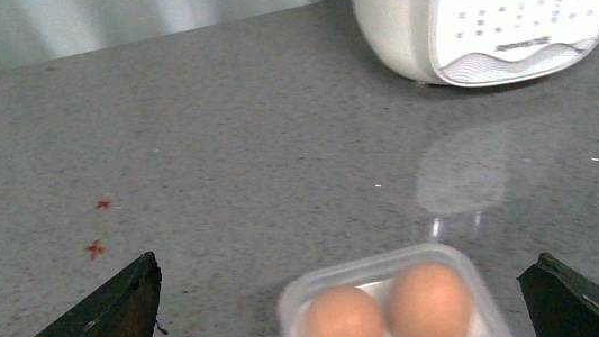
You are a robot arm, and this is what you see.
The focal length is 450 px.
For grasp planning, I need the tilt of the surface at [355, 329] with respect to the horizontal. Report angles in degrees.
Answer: 28
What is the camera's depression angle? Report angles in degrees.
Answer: 43
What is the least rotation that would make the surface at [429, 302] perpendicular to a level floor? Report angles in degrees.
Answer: 60
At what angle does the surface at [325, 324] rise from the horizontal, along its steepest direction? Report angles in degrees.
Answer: 18
